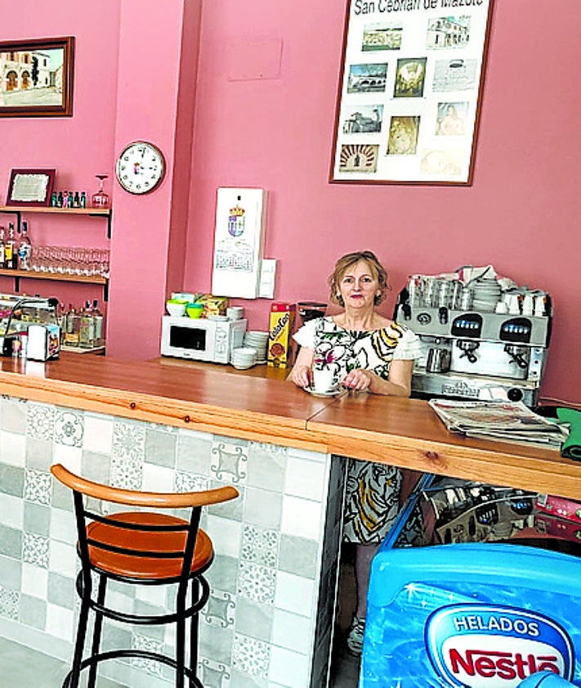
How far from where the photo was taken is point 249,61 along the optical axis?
3822 mm

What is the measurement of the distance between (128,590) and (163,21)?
3056mm

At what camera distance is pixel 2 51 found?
4.42 meters

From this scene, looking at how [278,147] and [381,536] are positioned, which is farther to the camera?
[278,147]

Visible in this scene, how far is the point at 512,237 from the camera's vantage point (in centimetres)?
338

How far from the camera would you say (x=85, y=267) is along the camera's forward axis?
4246mm

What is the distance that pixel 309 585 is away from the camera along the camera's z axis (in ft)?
6.10

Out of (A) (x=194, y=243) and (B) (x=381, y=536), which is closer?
(B) (x=381, y=536)

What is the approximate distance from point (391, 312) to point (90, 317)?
6.08 feet

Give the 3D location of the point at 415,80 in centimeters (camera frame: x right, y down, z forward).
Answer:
(66, -138, 351)

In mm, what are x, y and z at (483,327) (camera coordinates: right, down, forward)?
(868, -74, 3010)

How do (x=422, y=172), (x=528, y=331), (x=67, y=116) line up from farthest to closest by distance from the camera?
(x=67, y=116)
(x=422, y=172)
(x=528, y=331)

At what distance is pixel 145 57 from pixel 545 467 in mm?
3276

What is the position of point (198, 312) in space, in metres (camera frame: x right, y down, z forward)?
(-0.52, -0.18, 3.78)

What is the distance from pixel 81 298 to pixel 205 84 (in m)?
1.56

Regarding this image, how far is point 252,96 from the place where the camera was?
384cm

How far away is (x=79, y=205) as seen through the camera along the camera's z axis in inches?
164

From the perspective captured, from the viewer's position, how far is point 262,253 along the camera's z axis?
12.8 ft

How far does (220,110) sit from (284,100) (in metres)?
0.40

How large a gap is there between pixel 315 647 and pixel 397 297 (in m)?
2.12

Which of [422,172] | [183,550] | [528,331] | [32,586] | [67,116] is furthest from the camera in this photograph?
[67,116]

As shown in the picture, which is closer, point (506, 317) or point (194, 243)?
point (506, 317)

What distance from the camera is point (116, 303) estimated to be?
13.2 ft
